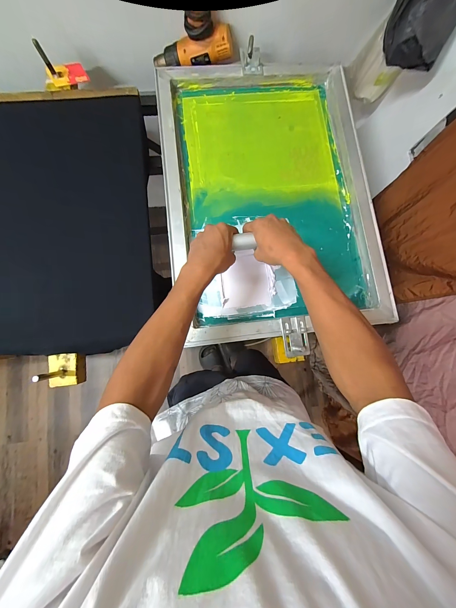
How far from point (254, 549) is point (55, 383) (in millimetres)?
492

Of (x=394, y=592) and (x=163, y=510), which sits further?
(x=163, y=510)

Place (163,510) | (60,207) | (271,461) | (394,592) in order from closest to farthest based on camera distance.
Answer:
(394,592), (163,510), (271,461), (60,207)

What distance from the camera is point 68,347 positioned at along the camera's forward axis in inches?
19.85

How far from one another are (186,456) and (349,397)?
0.21 metres

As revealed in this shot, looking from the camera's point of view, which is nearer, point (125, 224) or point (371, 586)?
point (371, 586)

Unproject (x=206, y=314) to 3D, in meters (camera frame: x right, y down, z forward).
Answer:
(-0.046, 0.022, 0.512)

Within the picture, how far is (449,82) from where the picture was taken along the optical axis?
0.57 m

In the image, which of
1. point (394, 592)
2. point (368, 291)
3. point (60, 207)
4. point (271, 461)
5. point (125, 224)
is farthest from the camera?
point (125, 224)

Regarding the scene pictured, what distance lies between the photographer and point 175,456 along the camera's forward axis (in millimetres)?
263

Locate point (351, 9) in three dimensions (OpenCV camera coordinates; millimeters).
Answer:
(325, -777, 632)

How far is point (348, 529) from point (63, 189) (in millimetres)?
661

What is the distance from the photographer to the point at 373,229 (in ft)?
1.77

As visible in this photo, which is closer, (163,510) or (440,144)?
(163,510)

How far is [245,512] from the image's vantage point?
20.8 centimetres

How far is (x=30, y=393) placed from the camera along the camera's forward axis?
123.4 centimetres

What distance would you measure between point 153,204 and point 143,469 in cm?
74.6

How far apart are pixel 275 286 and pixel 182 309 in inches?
10.46

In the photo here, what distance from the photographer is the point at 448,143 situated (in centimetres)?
57.3

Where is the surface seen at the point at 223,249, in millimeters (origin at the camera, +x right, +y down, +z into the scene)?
(-6, -86, 379)

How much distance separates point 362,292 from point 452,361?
23.0 centimetres

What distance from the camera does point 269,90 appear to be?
24.41 inches

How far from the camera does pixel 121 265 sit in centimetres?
60.9
